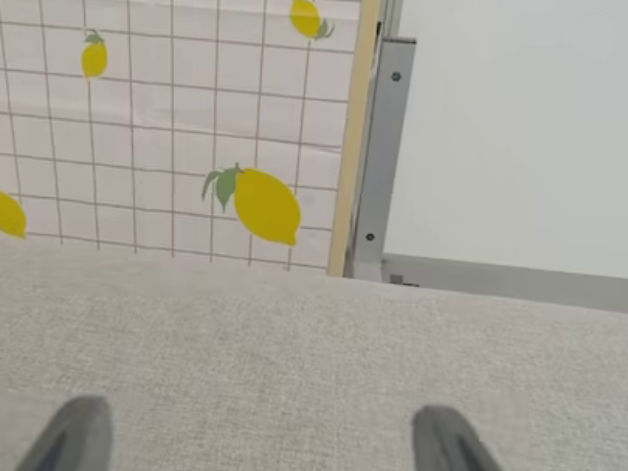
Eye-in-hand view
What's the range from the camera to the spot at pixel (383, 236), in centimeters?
105

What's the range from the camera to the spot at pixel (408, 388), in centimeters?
32

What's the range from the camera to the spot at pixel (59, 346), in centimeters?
32

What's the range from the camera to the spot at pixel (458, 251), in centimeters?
110

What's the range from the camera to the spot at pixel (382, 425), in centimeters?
29

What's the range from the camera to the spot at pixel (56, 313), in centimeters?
35

